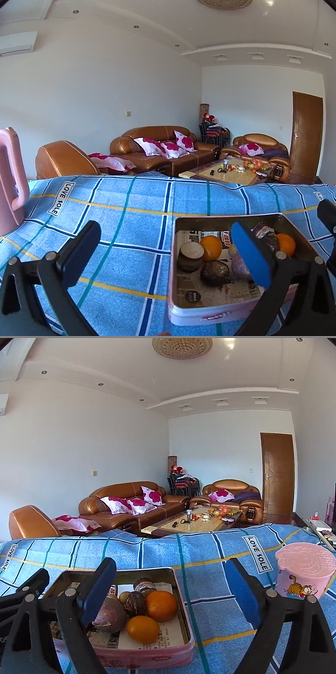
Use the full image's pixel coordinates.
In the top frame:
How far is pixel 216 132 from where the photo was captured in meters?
3.69

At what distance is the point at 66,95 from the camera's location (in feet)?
5.69

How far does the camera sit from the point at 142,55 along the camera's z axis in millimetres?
2531

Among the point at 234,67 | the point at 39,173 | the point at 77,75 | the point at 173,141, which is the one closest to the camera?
the point at 39,173

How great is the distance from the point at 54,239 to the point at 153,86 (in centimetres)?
323.7

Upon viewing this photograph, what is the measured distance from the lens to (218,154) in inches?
133.90

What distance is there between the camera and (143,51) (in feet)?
8.25

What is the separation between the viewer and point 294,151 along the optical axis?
3070mm

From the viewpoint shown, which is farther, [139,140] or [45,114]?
[139,140]

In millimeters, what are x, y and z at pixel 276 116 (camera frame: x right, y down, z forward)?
(2771, -1365, 3166)

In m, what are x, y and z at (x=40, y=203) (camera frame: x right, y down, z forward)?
(-0.306, 0.079, 0.282)

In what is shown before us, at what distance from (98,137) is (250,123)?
3.60 m

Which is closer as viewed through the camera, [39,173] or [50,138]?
[39,173]

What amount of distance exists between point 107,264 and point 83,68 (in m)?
2.60

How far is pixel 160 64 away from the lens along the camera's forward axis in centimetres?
291.3

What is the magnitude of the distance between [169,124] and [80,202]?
10.990 feet

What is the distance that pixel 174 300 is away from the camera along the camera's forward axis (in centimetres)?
10.0
